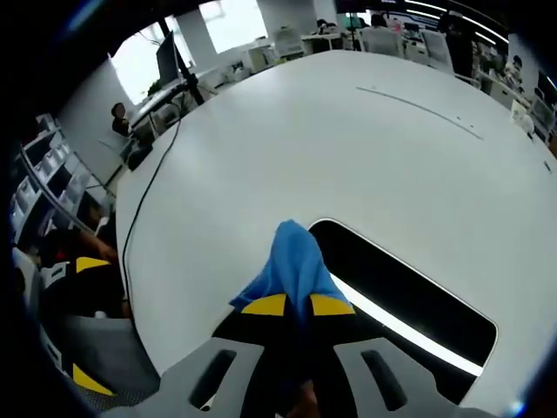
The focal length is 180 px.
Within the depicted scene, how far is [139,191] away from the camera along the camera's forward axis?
286mm

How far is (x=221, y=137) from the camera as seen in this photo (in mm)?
296

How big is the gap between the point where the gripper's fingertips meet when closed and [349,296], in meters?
0.034

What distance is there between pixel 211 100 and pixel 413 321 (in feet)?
2.238

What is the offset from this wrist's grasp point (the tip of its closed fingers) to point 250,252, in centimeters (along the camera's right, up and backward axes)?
(-4.6, 2.0, -3.3)

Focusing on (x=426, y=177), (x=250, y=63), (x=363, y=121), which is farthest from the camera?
(x=250, y=63)

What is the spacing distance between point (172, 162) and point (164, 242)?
189 mm

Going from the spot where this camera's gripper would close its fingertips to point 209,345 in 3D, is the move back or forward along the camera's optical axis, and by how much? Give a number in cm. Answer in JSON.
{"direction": "back", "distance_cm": 7.4}

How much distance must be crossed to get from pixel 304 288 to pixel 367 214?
0.300 feet

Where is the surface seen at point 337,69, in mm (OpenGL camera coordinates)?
(149, 443, -425)

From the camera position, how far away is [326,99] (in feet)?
0.969

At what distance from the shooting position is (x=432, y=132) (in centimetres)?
19.7

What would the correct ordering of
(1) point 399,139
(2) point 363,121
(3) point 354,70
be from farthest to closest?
(3) point 354,70 > (2) point 363,121 > (1) point 399,139

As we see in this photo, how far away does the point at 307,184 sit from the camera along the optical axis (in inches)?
7.45

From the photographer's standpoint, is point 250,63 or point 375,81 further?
point 250,63

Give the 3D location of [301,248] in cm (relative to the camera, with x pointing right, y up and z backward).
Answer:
(0.8, -2.3, -11.9)

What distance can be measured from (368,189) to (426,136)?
153 millimetres

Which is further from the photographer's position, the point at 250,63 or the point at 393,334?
the point at 250,63

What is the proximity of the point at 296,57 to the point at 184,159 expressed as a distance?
3.189 m

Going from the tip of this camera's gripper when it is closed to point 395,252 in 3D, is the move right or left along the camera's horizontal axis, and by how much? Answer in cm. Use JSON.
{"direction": "right", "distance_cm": 7.6}

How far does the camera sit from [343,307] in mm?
88

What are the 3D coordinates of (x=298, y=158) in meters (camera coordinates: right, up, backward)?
(0.011, 0.066, -0.215)

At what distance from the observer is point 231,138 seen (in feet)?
0.924

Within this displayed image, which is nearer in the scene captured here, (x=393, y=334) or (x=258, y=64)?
(x=393, y=334)

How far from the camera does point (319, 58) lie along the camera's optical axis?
562mm

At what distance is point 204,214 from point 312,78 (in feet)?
1.431

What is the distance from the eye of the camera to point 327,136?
0.749 ft
